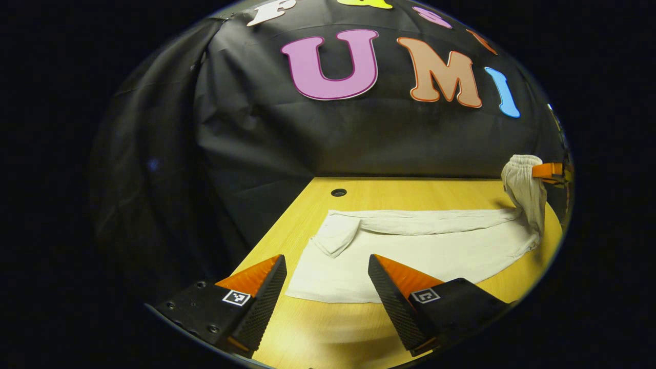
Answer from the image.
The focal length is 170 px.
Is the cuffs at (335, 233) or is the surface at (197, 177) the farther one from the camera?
The surface at (197, 177)
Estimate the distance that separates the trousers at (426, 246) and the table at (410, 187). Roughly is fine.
About 12 inches
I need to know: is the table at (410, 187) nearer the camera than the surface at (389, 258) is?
No
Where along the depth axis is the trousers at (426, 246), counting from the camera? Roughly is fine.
About 10 inches
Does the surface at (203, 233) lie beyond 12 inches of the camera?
Yes
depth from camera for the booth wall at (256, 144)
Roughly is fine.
About 22 inches
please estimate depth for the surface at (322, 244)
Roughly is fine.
About 12 inches
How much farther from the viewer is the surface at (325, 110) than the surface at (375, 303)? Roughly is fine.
About 12 inches
